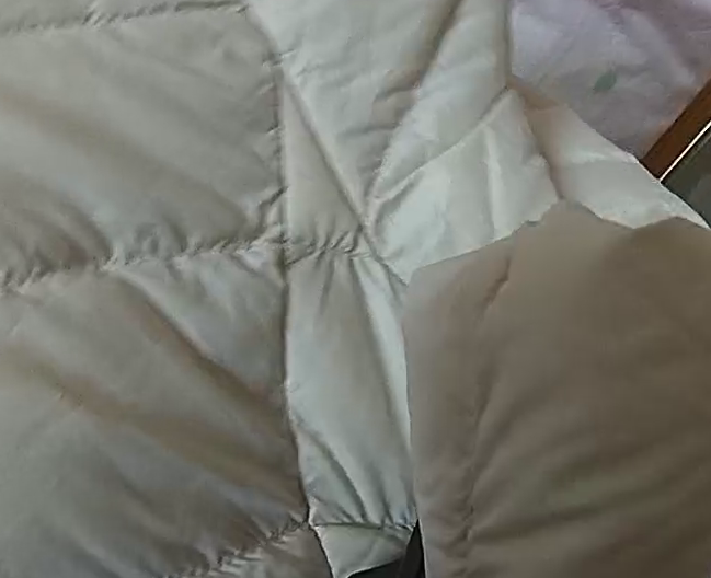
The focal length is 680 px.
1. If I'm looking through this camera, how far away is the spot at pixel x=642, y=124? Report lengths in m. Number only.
0.560
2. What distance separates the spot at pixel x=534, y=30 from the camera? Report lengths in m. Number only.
0.447
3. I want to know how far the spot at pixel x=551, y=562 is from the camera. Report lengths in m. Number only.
0.066
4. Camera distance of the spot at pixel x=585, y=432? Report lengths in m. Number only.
0.065
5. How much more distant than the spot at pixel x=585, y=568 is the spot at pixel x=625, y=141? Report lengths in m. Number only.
0.505
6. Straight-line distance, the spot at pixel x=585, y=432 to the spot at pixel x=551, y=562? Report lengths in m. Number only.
0.015
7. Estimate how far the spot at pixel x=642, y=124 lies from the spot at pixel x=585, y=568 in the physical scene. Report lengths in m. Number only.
0.575
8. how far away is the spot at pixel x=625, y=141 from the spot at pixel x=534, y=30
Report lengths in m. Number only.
0.178
